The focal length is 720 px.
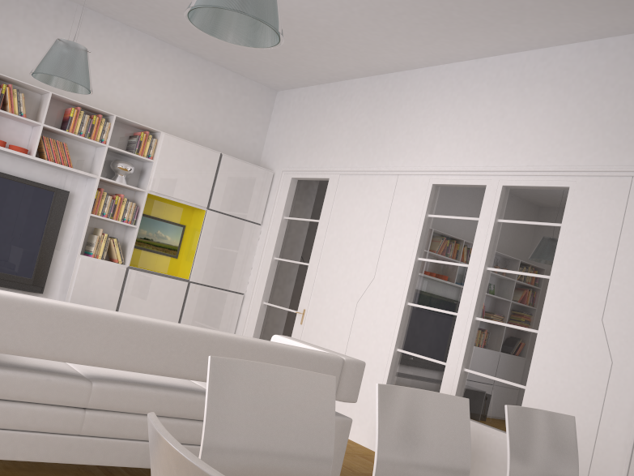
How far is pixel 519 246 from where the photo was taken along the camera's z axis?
5.57 metres

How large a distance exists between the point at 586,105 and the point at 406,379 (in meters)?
2.61

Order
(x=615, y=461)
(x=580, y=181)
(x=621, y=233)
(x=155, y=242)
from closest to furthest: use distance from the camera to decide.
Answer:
(x=615, y=461) < (x=621, y=233) < (x=580, y=181) < (x=155, y=242)

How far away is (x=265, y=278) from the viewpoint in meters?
8.04

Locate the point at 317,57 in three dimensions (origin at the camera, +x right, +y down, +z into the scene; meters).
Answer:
(0.01, -1.81, 7.23)

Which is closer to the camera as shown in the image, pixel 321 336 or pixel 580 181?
pixel 580 181

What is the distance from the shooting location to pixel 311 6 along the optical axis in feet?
19.7

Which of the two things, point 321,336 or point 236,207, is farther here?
point 236,207

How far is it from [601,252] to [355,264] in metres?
2.50

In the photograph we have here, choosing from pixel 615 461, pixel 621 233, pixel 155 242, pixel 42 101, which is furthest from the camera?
pixel 155 242

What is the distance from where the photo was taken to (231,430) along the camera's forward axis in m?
2.02

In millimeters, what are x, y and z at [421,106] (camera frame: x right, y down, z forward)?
(968, -1219, 6741)

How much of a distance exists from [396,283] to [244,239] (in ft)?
7.90

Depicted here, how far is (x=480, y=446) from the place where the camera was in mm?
5356

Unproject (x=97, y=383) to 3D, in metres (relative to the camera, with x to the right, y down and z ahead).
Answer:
(-1.05, 0.70, 3.39)

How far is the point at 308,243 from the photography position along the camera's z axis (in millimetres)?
9093

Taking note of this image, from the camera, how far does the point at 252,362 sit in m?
2.14

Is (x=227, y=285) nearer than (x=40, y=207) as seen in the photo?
No

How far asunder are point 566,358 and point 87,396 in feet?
10.7

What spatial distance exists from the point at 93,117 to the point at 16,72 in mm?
842

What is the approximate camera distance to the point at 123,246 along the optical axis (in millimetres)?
7631

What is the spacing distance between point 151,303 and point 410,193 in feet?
9.94

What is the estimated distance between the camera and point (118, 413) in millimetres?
3465
